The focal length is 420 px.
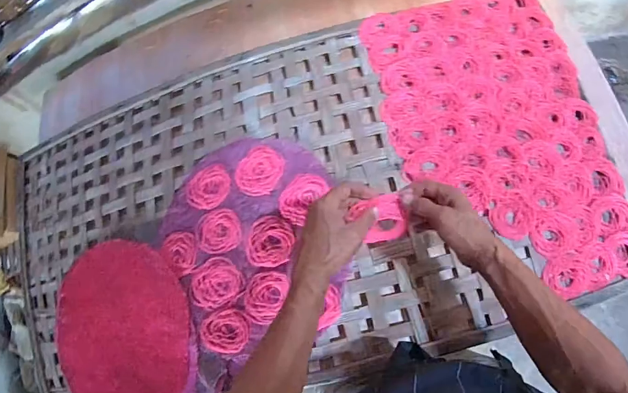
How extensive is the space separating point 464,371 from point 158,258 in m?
0.51

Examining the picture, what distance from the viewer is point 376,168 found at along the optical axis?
64.5 cm

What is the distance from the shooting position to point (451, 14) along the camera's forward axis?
677 mm

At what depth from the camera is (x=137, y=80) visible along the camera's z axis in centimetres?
78.4

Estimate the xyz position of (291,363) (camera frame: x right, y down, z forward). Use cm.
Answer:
(-2.8, 17.1, 41.2)

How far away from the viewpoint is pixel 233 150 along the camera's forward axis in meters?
0.70

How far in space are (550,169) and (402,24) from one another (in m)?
0.36

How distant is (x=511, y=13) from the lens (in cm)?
65.3

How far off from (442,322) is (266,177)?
35.3 centimetres

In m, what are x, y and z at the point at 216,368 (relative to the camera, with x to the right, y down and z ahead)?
(-0.162, 0.266, 0.614)

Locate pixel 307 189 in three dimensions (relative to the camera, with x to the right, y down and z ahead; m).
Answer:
(-0.010, -0.012, 0.655)

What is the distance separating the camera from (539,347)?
0.38 meters

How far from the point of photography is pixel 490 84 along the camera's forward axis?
0.64 m

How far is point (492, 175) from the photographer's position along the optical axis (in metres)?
0.60

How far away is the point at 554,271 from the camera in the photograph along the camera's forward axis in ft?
1.80
